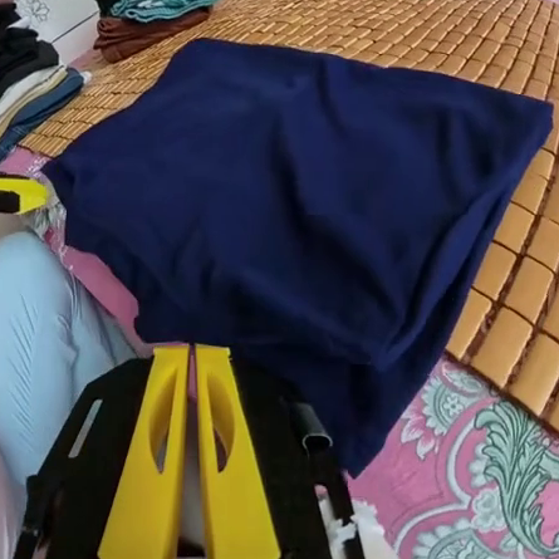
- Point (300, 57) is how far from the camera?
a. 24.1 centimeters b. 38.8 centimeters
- b
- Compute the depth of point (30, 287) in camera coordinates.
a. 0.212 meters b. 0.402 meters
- b
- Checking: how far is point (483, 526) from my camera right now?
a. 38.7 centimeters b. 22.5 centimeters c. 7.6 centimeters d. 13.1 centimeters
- d
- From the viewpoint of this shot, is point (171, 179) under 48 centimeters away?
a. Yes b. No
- a
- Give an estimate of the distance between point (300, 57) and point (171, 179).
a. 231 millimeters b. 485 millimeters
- a
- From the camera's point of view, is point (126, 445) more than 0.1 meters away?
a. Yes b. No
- b
